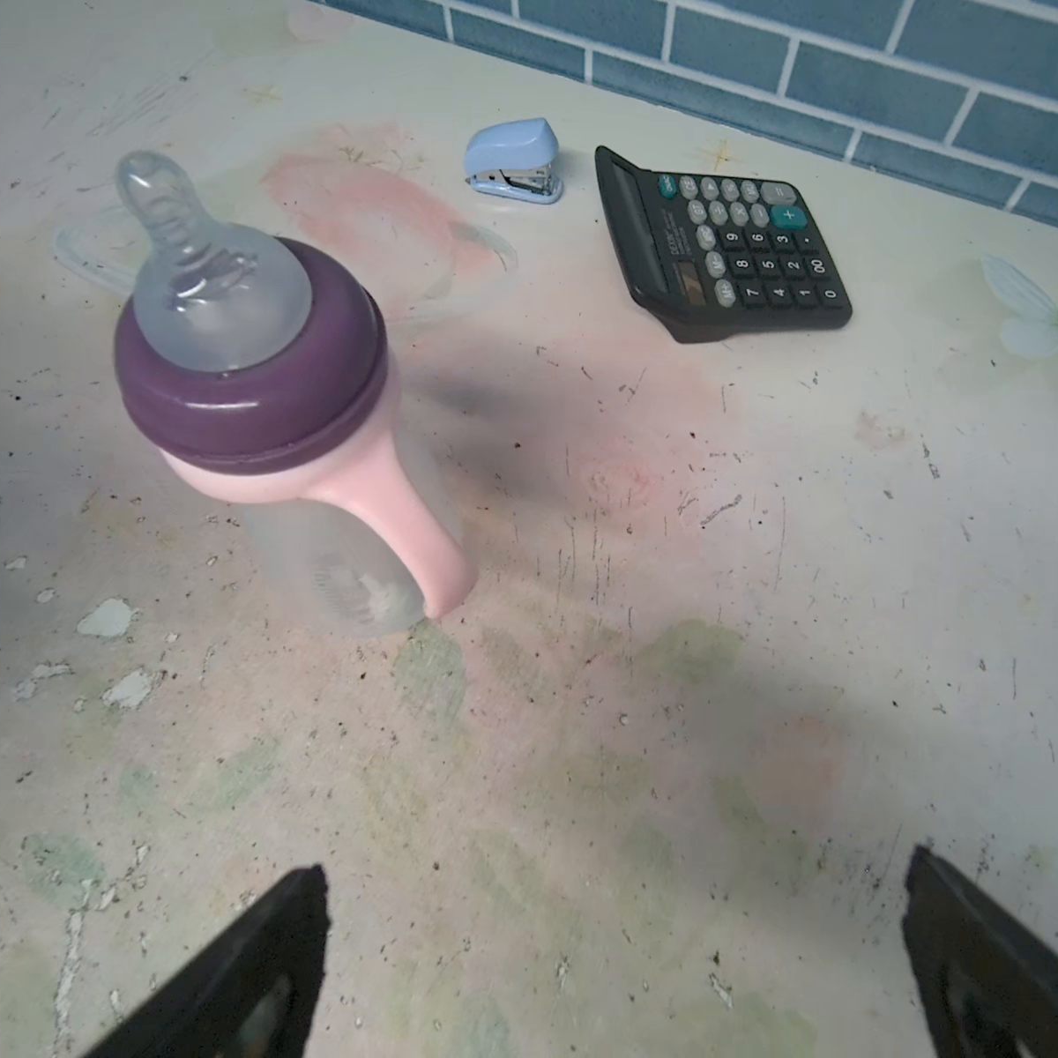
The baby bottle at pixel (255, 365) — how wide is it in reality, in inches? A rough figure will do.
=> 3 inches.
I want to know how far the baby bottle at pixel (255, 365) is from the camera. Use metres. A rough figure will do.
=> 0.15 metres.
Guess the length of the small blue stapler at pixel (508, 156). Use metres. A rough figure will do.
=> 0.06 metres.
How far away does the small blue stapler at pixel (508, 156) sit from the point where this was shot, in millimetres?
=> 381 millimetres.
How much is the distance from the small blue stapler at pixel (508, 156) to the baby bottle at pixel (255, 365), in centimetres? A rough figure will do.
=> 31 centimetres.
